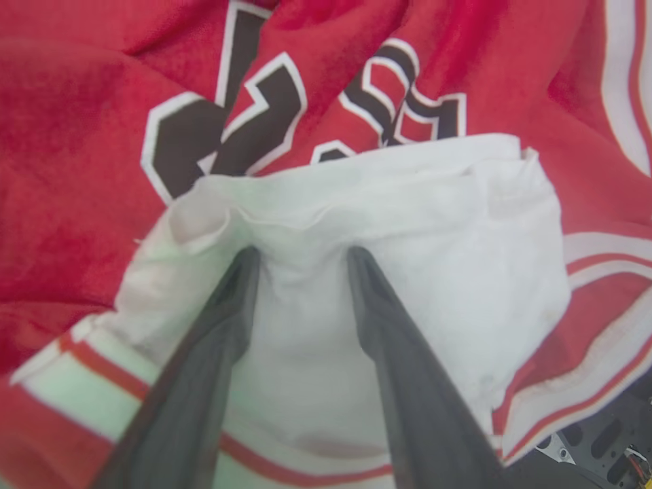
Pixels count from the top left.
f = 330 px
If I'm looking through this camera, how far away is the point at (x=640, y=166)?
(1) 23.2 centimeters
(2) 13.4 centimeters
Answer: 2
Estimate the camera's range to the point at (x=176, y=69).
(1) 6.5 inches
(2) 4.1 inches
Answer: 2
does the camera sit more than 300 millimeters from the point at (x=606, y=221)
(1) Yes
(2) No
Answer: 2
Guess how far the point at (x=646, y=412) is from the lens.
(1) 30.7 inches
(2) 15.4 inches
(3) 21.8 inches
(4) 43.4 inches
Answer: 2
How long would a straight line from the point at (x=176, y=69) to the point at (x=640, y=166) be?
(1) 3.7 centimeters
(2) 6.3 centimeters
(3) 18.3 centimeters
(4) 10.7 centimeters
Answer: 3
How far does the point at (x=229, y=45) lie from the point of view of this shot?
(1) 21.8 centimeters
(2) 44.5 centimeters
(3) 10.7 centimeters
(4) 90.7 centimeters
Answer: 3
